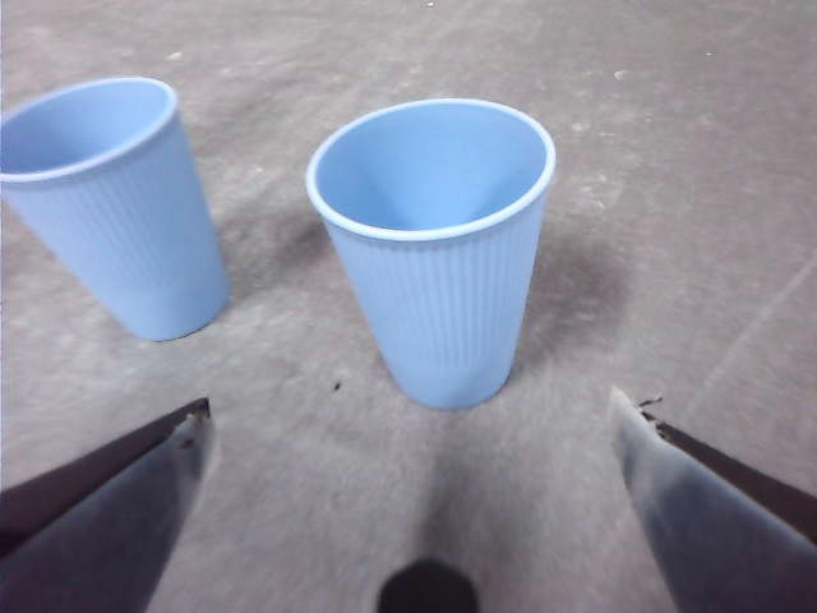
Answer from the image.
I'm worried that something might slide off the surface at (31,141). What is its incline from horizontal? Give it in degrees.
Approx. 74 deg
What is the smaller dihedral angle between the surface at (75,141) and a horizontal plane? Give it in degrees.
Approx. 77 deg
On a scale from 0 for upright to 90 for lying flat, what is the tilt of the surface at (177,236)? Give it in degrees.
Approx. 5 deg
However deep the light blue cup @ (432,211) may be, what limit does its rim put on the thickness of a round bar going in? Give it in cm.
Approx. 7.6 centimeters
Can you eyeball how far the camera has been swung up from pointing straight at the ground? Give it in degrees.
Approx. 44 deg
